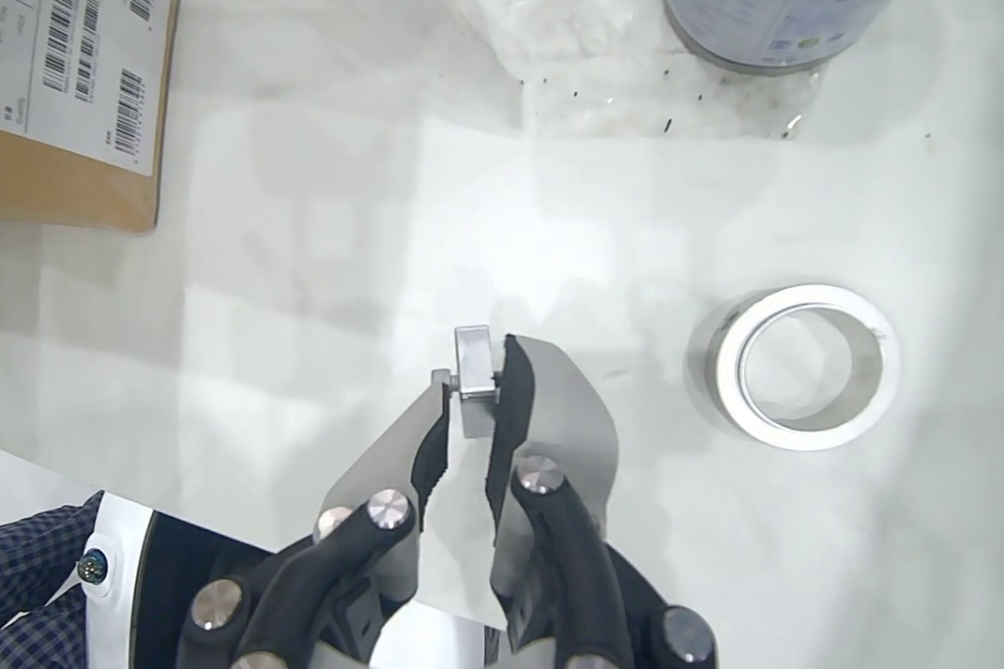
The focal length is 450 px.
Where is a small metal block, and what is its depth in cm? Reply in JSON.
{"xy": [473, 350], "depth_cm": 12.6}
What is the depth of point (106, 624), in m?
0.57
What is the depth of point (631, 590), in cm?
7.6
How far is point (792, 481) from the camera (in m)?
0.14
